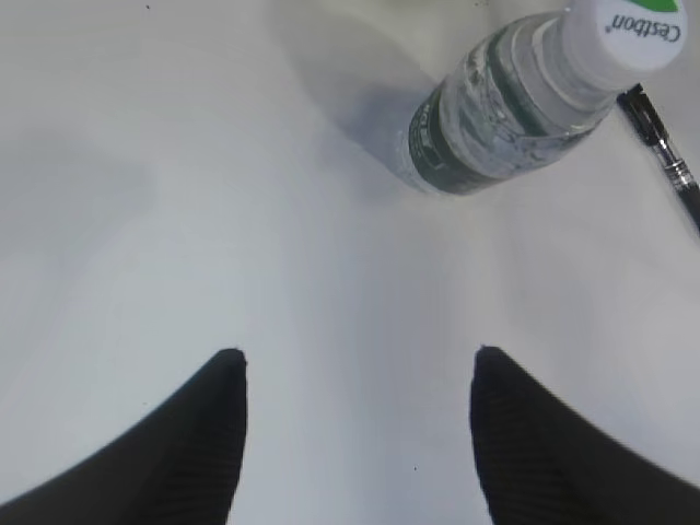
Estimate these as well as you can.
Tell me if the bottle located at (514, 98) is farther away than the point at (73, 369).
no
